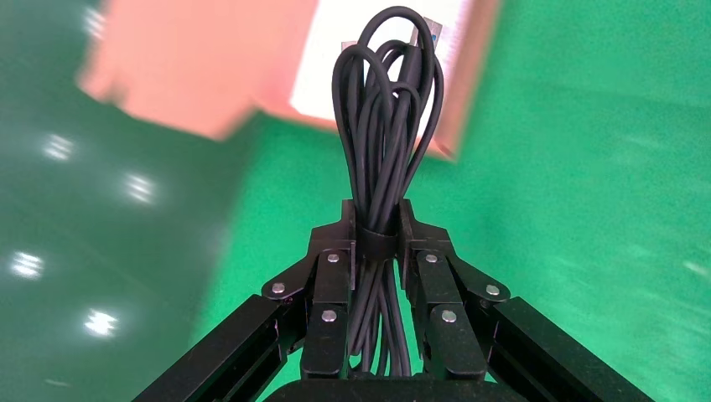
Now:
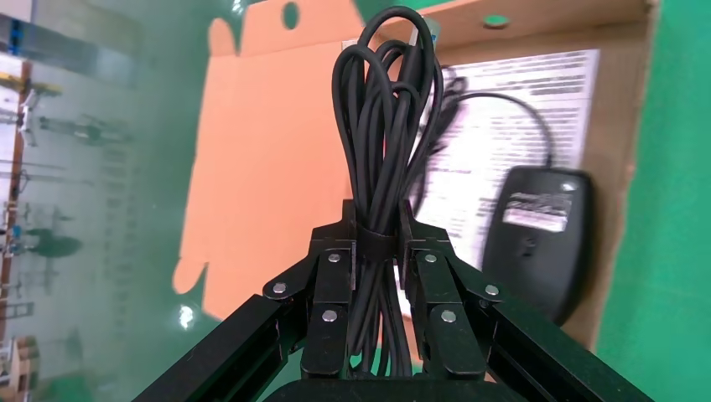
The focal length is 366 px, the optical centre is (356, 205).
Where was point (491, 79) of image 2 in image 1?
out of view
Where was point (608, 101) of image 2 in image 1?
out of view
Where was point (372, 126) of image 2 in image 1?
moved
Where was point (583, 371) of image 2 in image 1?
on the gripper
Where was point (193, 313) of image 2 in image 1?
[70, 140]
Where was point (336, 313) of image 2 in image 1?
on the gripper
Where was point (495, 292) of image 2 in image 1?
on the gripper
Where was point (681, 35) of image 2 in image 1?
out of view
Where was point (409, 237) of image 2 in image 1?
on the gripper
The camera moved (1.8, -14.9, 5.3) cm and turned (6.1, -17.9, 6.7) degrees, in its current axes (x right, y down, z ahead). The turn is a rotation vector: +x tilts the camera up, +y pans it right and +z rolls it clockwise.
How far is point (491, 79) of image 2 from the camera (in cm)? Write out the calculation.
Same point in image 1: out of view, so can't triangulate
Depth by eye ≈ 24.8 cm
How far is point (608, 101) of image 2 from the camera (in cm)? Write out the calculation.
Same point in image 1: out of view, so can't triangulate
Depth by eye ≈ 20.5 cm
